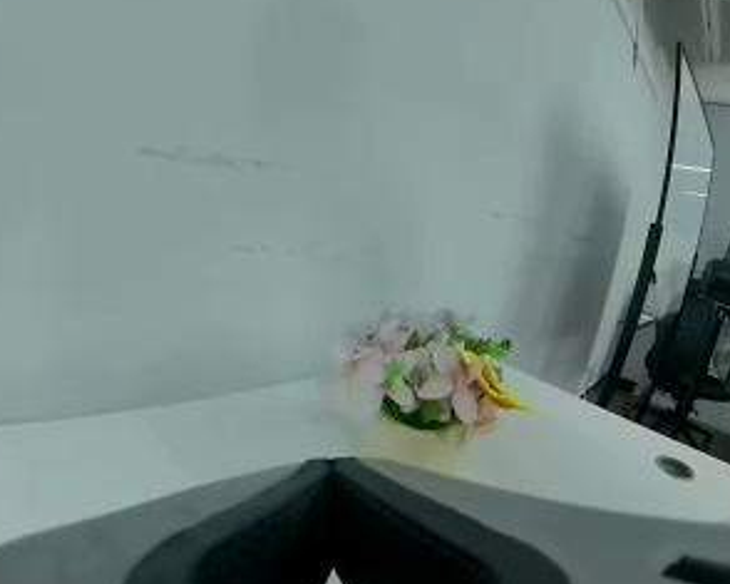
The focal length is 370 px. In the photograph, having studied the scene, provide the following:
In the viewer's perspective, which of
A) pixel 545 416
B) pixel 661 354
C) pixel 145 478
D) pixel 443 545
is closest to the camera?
pixel 443 545

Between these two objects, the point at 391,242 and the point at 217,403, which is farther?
the point at 391,242

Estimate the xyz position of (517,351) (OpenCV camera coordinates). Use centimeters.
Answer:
(54.1, 21.1, 128.9)

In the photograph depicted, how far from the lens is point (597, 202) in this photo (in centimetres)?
154.3

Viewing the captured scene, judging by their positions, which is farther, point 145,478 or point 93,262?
point 93,262

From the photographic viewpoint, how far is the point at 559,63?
1011mm

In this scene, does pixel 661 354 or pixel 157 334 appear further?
pixel 661 354

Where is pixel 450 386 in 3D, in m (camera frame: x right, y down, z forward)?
(0.074, 0.081, 0.319)

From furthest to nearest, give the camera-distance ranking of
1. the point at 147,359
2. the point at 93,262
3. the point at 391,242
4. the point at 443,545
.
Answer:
1. the point at 391,242
2. the point at 147,359
3. the point at 93,262
4. the point at 443,545

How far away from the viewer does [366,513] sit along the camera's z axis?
0.291 ft

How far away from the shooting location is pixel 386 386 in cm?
33.4

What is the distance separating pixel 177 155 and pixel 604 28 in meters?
1.777

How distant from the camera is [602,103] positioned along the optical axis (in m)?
1.350

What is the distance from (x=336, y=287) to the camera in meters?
0.633

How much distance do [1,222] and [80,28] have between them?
0.231m

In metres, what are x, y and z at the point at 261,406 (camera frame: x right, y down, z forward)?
(-0.134, 0.152, 0.471)

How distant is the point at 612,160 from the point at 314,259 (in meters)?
1.717

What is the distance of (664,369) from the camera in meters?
2.073

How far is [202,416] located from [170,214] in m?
0.253

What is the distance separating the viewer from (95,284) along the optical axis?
14.88 inches

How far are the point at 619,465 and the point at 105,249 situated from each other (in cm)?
74.3

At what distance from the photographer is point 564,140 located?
1.139 meters

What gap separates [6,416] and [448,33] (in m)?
0.961
